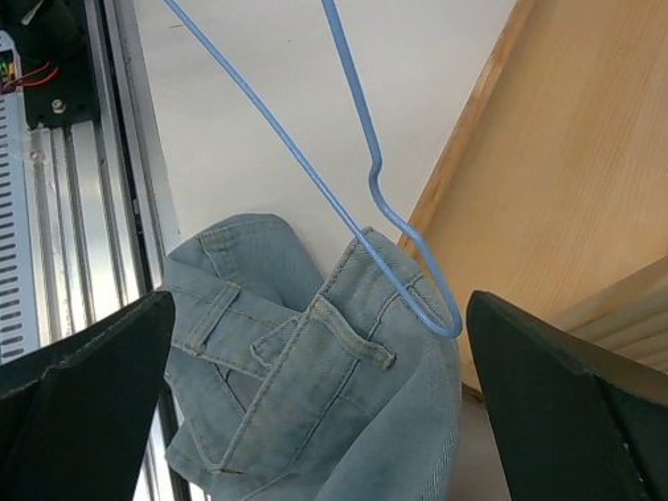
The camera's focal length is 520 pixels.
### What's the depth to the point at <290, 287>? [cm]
42.7

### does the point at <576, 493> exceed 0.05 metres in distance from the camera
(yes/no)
yes

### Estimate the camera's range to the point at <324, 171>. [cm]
49.4

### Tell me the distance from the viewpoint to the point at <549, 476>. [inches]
3.9

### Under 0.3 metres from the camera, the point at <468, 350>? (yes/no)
no

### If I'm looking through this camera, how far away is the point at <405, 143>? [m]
0.506

